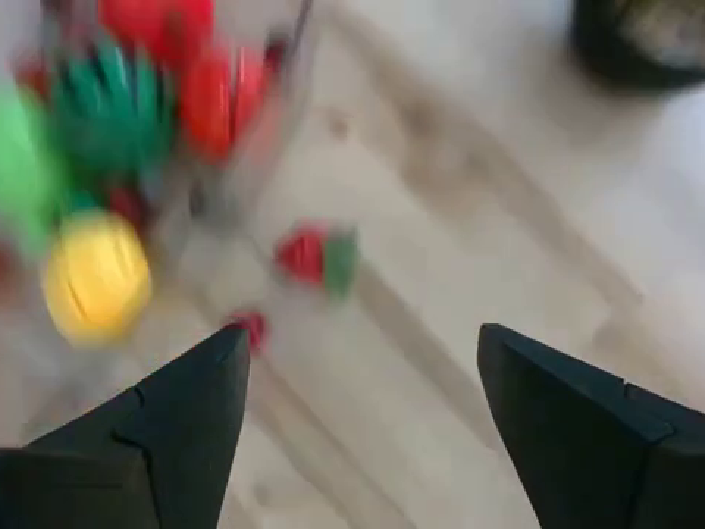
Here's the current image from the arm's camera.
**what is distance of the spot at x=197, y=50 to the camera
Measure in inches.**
Roughly 9.0 inches.

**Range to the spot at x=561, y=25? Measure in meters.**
Roughly 0.290 meters.

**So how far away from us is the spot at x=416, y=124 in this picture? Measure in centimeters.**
Roughly 27.8 centimeters.

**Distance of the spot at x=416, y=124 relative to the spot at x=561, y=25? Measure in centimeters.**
Roughly 10.9 centimeters.

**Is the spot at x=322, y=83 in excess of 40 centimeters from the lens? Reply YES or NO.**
NO.

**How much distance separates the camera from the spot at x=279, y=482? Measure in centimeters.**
Roughly 24.4 centimeters.

